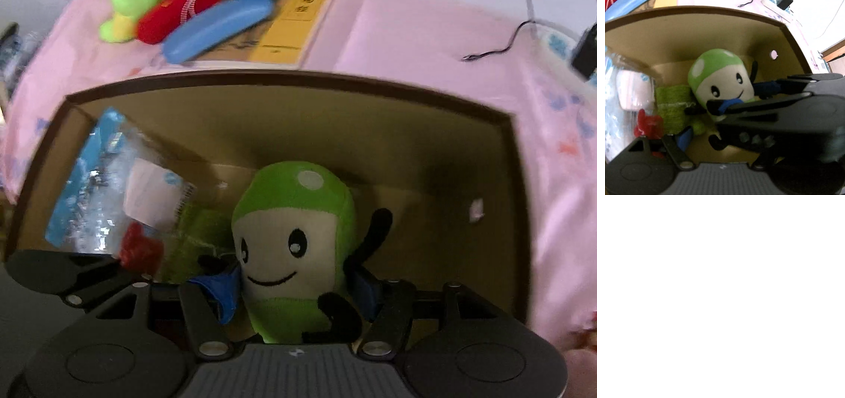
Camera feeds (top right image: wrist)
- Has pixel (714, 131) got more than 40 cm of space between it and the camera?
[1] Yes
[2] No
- [2]
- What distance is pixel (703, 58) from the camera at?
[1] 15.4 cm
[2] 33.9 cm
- [1]
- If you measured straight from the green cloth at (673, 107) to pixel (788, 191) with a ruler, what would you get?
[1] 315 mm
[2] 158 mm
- [2]
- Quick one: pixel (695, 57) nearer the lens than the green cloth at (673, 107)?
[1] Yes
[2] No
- [2]
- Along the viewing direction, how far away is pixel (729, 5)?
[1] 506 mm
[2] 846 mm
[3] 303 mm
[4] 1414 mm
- [3]
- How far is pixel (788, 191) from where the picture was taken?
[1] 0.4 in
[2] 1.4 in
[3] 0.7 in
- [2]
